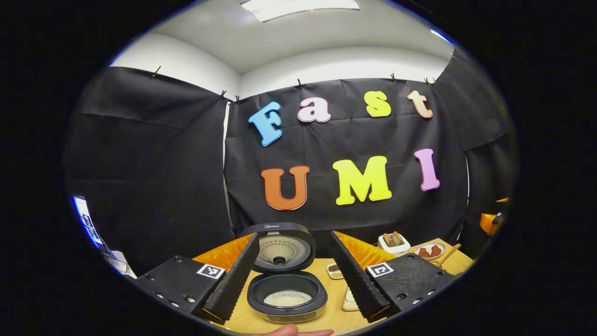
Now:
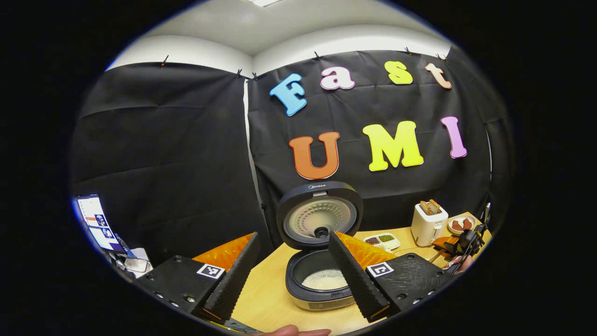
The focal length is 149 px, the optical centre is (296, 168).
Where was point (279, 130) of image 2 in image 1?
[252, 160]
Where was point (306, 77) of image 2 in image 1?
[285, 106]
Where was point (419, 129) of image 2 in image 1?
[389, 164]
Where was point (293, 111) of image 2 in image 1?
[267, 141]
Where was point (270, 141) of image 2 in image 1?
[243, 168]
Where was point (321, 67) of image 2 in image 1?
[301, 96]
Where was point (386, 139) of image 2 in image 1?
[355, 174]
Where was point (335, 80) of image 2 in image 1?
[312, 112]
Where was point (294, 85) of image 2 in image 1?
[272, 114]
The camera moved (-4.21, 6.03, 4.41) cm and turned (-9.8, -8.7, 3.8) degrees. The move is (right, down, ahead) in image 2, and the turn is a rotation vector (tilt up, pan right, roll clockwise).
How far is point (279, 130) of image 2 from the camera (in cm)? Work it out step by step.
Same point in image 1: (252, 160)
Lens distortion: small
Corrected for the turn = (252, 160) rotated by (9.8, 8.7, -3.8) degrees = (274, 137)
Disparity in y = 137 - 130 = 7 px, too small to triangulate
Depth by eye ~ 101.0 cm
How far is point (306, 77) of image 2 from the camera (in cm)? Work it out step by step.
Same point in image 1: (285, 106)
Lens distortion: too large to triangulate
Depth by eye ~ 91.2 cm
